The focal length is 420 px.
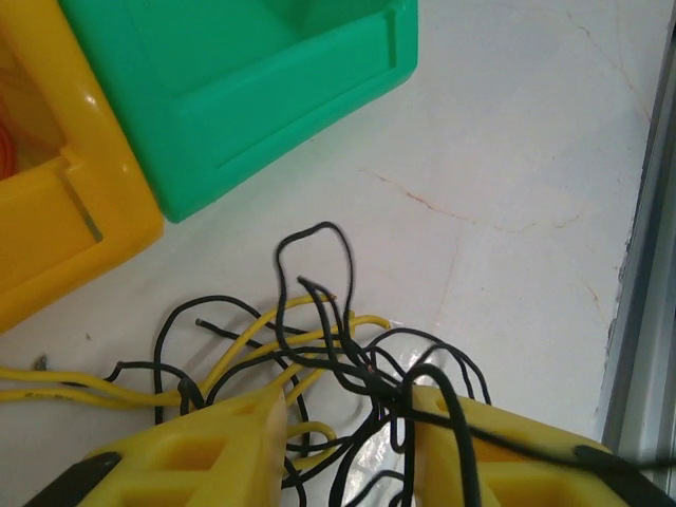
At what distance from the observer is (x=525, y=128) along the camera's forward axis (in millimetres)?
236

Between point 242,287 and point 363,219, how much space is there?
0.190 feet

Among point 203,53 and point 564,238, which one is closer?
point 203,53

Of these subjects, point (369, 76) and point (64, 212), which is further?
point (369, 76)

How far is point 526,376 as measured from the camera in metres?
0.173

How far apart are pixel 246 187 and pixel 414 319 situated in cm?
8.2

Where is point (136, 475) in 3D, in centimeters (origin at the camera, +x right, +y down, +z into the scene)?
(-2.9, 3.2, 5.9)

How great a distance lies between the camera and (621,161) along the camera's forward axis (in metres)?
0.262

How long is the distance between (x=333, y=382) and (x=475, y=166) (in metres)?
0.131

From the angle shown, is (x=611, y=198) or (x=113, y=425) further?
(x=611, y=198)

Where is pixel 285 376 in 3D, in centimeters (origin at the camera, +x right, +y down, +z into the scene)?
(-1.7, 3.9, 13.1)

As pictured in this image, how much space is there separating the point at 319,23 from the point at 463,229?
109 millimetres

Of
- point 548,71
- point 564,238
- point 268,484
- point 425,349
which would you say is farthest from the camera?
point 548,71

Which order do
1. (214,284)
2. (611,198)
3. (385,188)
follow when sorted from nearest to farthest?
(214,284) → (385,188) → (611,198)

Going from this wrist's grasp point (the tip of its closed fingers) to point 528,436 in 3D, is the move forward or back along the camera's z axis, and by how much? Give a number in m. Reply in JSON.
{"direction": "back", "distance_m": 0.026}

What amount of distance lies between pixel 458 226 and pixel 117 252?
140 mm

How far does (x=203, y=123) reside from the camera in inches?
4.17

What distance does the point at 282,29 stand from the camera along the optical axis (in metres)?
0.185

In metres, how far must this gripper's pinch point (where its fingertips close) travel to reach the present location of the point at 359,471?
0.054

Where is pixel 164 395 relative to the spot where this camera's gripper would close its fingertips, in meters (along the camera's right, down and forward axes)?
(-0.051, 0.006, 0.024)

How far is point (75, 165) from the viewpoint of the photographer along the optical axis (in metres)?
0.087

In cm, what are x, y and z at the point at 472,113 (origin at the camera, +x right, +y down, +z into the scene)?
(7.2, -7.5, 22.2)

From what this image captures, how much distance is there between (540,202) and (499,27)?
127 millimetres

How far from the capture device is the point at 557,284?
7.85 inches

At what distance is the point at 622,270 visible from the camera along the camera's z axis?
223mm

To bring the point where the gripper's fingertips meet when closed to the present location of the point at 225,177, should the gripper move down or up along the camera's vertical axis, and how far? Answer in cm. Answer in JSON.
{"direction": "up", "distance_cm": 5.6}

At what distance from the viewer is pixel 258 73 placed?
11.6 cm
